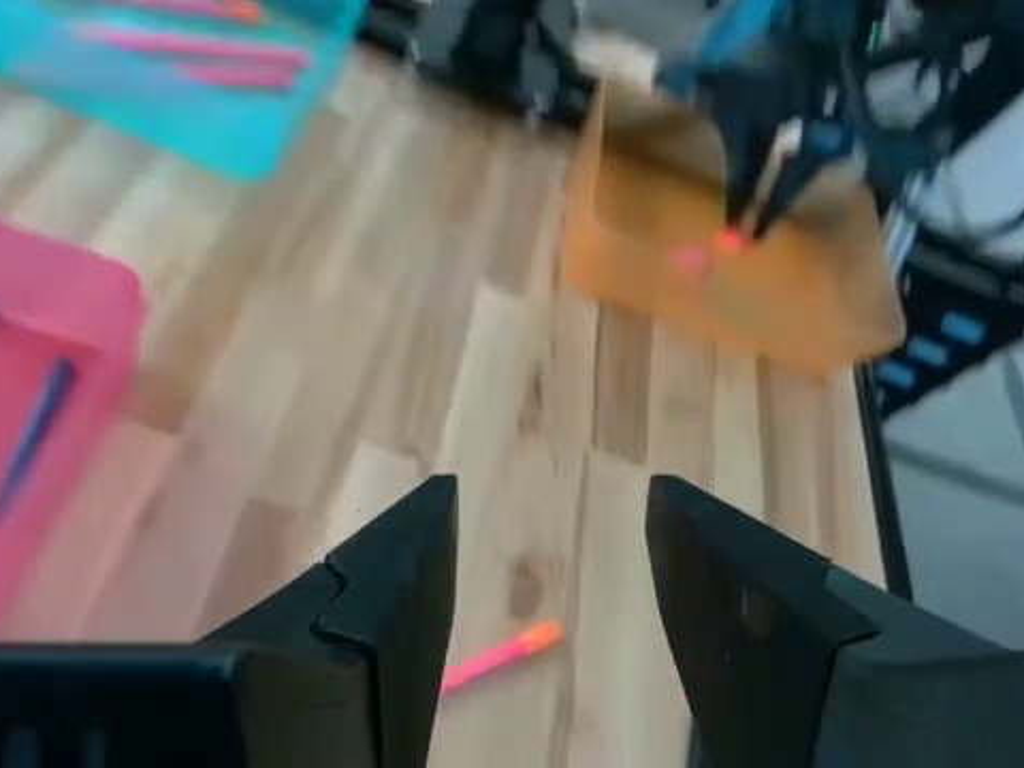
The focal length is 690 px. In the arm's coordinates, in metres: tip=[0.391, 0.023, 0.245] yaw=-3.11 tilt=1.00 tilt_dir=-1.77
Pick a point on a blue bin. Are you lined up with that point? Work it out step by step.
Blue bin: pixel (229, 126)
Spot straight below the gripper: (339, 743)
Gap right in the image ≈ -0.121 m
Gap up in the image ≈ 0.333 m
Image right, in the arm's axes = (cos(yaw), sin(yaw)) = (cos(-3.11), sin(-3.11)) = (-1.000, -0.032)
Image up, in the arm's axes = (-sin(yaw), cos(yaw)) = (0.032, -1.000)
Move = gap right * image right + gap up * image up = -0.121 * (-1.000, -0.032) + 0.333 * (0.032, -1.000) = (0.132, -0.329) m
Goal = tip + move = (0.391, 0.023) + (0.132, -0.329) = (0.523, -0.306) m
Distance to move = sqrt(0.132^2 + (-0.329)^2) = 0.354 m
Lined up (within 0.02 m)? 0.354 >= 0.02, so no
